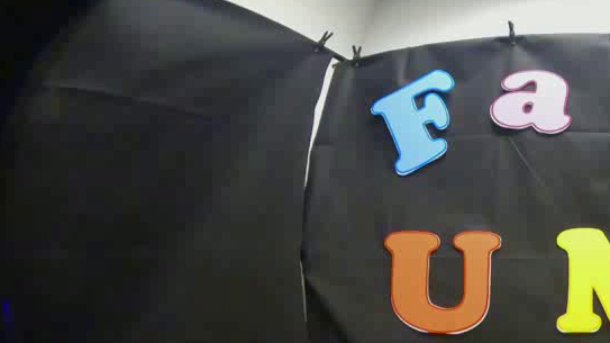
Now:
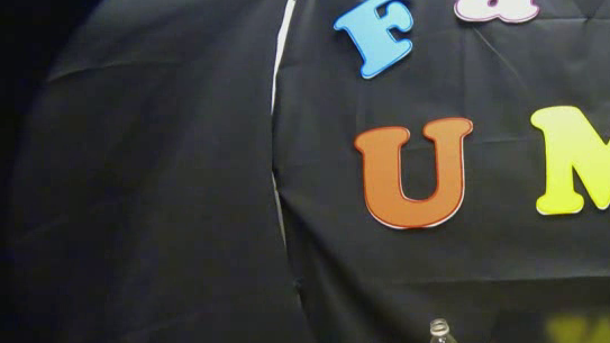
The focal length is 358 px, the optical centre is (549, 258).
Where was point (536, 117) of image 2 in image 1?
[562, 237]
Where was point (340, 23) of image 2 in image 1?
[378, 107]
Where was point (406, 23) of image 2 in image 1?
[442, 119]
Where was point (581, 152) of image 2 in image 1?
[602, 275]
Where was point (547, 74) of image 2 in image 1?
[575, 193]
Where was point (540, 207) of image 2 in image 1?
[560, 325]
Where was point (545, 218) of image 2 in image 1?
[564, 335]
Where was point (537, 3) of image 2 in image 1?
[569, 113]
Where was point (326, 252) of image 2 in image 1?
[346, 340]
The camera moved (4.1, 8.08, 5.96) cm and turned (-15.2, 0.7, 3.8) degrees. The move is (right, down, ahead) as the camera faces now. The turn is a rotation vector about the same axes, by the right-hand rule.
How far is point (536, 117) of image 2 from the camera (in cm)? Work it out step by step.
In image 1: (562, 237)
Lens distortion: too large to triangulate
Depth by eye ≈ 81.5 cm
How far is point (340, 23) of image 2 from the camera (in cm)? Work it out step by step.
In image 1: (378, 107)
Lens distortion: too large to triangulate
Depth by eye ≈ 70.2 cm
